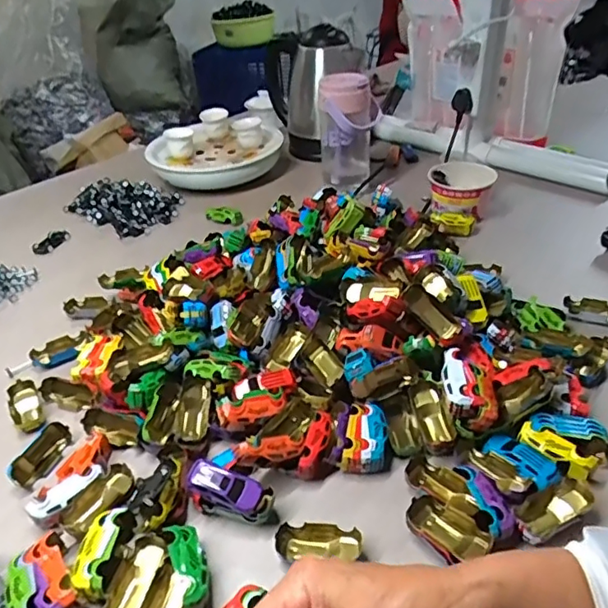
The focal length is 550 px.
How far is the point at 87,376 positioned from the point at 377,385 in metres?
0.300

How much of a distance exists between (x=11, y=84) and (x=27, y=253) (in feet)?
5.371

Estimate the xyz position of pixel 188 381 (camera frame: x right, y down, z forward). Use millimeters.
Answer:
(-114, 77, 541)

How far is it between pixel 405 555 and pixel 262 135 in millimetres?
795

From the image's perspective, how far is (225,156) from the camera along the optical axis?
0.985m

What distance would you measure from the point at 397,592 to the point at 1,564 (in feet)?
1.058

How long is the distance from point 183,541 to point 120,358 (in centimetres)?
22.5

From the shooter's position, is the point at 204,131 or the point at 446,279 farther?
the point at 204,131

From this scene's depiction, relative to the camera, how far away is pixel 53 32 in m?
2.103

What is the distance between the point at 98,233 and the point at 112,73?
1706 millimetres

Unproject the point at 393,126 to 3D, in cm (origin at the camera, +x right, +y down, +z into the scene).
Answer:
(16.9, -33.2, 102.6)

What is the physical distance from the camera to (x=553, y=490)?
0.434 meters

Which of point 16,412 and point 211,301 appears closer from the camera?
point 16,412

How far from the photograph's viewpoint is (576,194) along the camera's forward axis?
793mm

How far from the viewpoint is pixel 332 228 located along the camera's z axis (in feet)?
2.271

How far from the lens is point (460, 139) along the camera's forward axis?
916mm

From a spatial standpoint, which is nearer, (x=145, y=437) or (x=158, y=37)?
(x=145, y=437)

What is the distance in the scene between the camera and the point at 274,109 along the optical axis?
1.105 metres

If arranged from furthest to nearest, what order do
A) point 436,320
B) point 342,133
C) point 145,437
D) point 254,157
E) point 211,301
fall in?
point 254,157 > point 342,133 > point 211,301 > point 436,320 > point 145,437

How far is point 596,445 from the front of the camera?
0.462 meters

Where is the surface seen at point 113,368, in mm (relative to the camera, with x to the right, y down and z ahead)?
(-194, 66, 557)

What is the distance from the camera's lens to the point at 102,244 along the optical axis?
33.27 inches

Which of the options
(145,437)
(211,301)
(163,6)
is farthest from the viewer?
(163,6)
